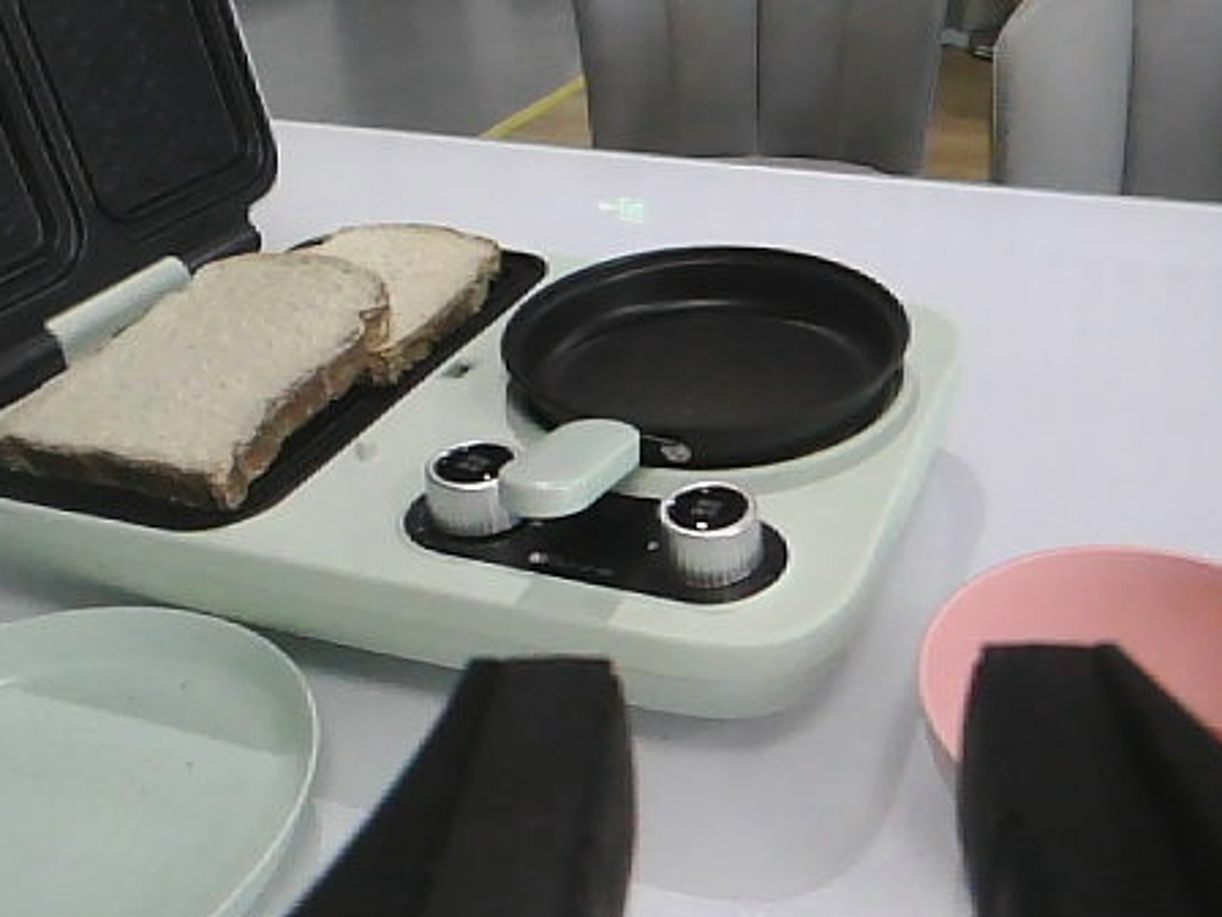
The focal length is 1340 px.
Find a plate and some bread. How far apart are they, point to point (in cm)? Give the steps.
Plate: pixel (104, 760), depth ≈ 43.5 cm
Bread: pixel (189, 401), depth ≈ 48.6 cm
Gap across the image ≈ 11.5 cm
Depth gap = 48.6 − 43.5 = 5.1 cm
Distance = √(gap across the image² + depth gap²) = √(11.5² + 5.1²) = 12.6 cm
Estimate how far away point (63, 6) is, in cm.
57.0
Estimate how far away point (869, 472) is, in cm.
47.8
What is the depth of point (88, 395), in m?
0.497
